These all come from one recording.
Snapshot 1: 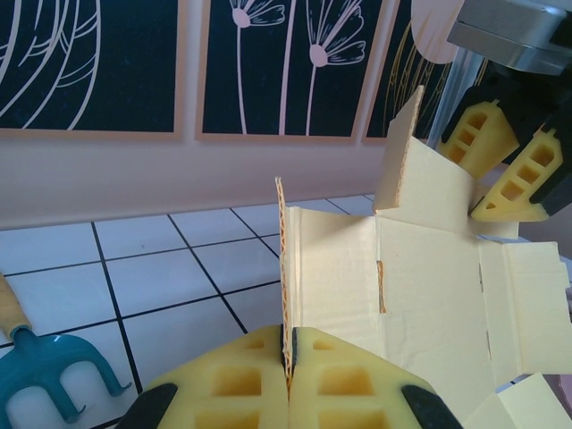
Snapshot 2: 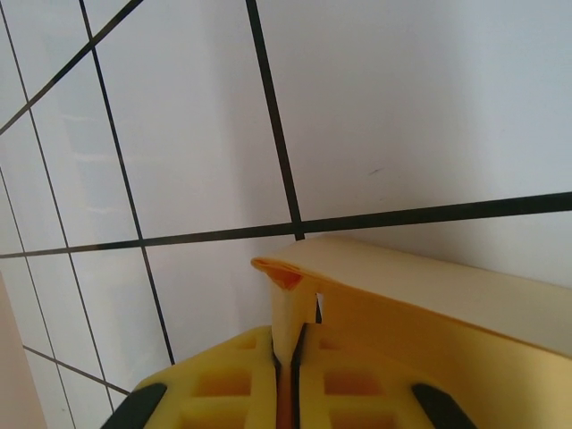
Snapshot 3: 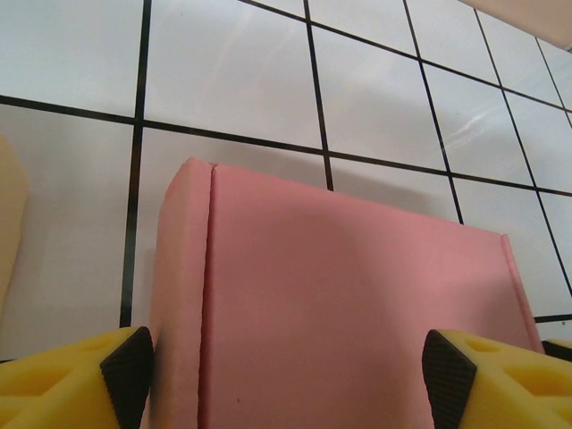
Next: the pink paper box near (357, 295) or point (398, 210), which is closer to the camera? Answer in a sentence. Looking at the pink paper box near (357, 295) and point (398, 210), the camera sits closer to the pink paper box near (357, 295).
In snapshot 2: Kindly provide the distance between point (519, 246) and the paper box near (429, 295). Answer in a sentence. The estimated distance from the paper box near (429, 295) to point (519, 246) is 2.4 centimetres.
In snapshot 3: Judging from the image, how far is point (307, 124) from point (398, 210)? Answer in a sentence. Measured in 3D, the distance from point (307, 124) to point (398, 210) is 8.9 centimetres.
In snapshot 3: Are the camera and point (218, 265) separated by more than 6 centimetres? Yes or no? yes
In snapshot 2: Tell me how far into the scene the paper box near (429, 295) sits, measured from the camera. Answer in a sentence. The camera is separated from the paper box near (429, 295) by 7.5 centimetres.
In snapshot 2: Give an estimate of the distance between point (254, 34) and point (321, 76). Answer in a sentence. Between point (254, 34) and point (321, 76), the distance is 2.9 centimetres.
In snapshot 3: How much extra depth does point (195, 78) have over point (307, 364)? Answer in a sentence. The offset in depth of point (195, 78) relative to point (307, 364) is 8.8 centimetres.
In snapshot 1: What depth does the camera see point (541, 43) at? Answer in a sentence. Point (541, 43) appears at a camera distance of 13.7 centimetres.
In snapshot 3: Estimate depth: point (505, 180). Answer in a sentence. Looking through the camera, point (505, 180) is about 27.1 centimetres away.
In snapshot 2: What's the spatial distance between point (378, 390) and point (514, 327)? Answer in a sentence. Point (514, 327) lies at a distance from point (378, 390) of about 2.8 centimetres.
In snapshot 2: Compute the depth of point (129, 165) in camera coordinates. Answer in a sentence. From where the picture was taken, point (129, 165) is about 17.2 centimetres away.
